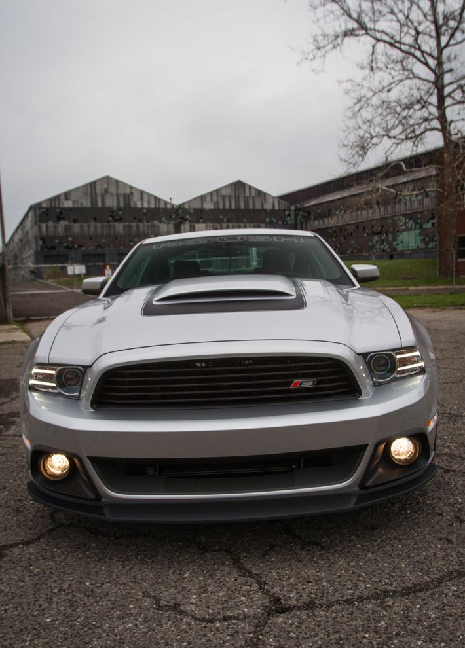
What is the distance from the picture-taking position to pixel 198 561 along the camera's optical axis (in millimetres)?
2092

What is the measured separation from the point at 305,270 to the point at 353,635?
235 centimetres

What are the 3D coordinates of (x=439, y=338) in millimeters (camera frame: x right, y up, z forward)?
(2747, -196, 7418)

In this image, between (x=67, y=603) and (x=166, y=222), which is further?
(x=166, y=222)

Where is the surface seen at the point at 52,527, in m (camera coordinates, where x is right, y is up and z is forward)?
(-0.79, -0.89, 2.43)

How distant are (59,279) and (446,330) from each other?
98.4 ft

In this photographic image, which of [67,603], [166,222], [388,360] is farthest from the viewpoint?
[166,222]

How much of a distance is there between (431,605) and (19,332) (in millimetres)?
9496

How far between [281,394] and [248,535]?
66 centimetres

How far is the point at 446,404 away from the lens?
414 centimetres

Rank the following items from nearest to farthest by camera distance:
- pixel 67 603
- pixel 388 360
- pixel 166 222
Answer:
pixel 67 603, pixel 388 360, pixel 166 222

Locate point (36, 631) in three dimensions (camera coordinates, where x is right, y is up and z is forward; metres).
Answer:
(-0.59, -0.93, 1.69)

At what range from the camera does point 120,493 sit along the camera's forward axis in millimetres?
2045

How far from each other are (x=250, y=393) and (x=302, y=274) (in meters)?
1.63

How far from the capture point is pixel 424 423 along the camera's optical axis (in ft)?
7.12

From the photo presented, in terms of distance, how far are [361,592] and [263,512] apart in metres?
0.41

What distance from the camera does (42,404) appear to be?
7.18 ft

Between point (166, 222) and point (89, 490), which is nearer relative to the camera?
point (89, 490)

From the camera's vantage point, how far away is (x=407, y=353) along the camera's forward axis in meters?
2.23

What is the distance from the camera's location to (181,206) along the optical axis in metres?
50.1

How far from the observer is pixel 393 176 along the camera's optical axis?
41.3m

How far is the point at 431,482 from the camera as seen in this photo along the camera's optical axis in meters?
2.76

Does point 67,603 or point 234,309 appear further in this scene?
point 234,309
